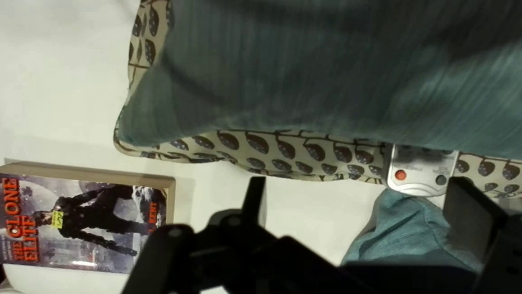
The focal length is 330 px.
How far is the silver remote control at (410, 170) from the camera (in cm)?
23.0
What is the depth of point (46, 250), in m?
0.347
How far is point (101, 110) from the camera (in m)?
0.347
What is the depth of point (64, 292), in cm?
41.3
